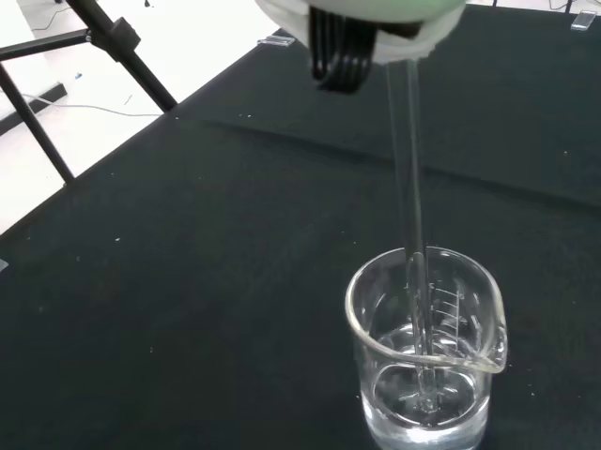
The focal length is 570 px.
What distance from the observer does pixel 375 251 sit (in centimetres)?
41.9

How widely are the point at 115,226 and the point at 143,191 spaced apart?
4.7 cm

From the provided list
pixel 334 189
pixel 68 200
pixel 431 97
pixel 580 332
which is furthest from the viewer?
pixel 431 97

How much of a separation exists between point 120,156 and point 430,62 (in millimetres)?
339

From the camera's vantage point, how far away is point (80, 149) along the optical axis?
6.578 feet

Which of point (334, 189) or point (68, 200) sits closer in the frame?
point (334, 189)

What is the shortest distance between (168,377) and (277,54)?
0.450 m

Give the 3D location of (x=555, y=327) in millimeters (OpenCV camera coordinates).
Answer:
(152, 62, 350)

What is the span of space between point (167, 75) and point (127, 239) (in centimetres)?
209.4

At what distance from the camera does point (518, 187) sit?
1.479 ft

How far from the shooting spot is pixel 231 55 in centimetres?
247.0

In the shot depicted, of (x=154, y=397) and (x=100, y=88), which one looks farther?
(x=100, y=88)

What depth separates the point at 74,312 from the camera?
41.4 centimetres

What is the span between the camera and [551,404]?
0.314m

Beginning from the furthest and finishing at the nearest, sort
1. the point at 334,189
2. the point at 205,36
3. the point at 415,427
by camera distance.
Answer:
1. the point at 205,36
2. the point at 334,189
3. the point at 415,427

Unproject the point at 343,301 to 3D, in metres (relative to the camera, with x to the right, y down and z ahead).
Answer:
(0.027, 0.051, 0.388)

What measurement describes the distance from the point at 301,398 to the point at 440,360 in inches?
5.19

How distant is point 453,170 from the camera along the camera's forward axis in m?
0.478

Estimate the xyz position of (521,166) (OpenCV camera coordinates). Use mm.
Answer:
(177, -49, 469)

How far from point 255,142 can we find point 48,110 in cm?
198.8

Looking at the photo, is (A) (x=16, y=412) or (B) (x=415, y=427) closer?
(B) (x=415, y=427)

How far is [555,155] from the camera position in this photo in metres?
0.474

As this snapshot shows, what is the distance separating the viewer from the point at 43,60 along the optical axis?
7.723 feet
